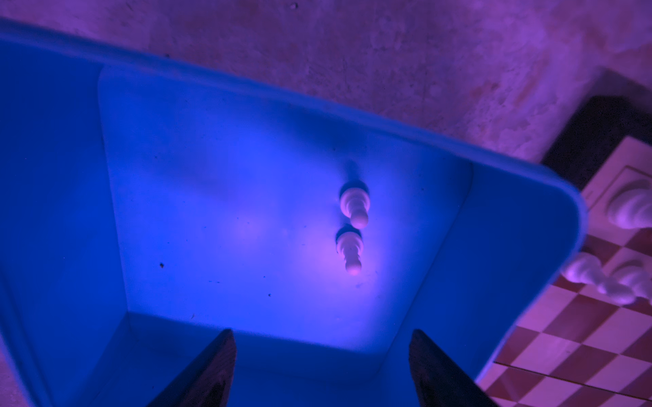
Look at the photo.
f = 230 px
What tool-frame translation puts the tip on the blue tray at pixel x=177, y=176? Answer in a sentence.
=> For the jaws to reach the blue tray at pixel x=177, y=176, they need to travel 73 millimetres left, 49 millimetres up and 53 millimetres forward.
